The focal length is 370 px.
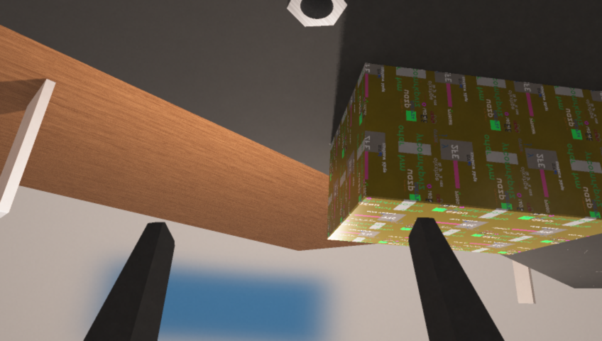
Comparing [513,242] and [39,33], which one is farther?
[513,242]

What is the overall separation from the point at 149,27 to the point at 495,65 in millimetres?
214

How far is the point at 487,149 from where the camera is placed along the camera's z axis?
0.735 ft

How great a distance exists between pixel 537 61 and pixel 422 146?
0.090 meters

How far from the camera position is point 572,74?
23.6cm

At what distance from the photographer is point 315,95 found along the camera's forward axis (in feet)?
0.913

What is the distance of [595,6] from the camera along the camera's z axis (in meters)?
0.187

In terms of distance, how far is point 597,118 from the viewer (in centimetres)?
24.1

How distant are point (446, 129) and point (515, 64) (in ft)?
0.200

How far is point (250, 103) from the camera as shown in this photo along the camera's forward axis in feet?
0.967

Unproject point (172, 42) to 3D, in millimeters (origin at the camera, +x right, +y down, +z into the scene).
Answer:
(-80, -80, 233)

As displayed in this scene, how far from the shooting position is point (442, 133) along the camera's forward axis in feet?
0.738

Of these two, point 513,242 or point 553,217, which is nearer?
point 553,217

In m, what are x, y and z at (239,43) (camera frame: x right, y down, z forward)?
(-0.038, -0.078, 0.230)

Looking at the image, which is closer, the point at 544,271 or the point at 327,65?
the point at 327,65

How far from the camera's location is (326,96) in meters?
0.279

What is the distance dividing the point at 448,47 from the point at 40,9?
239 mm
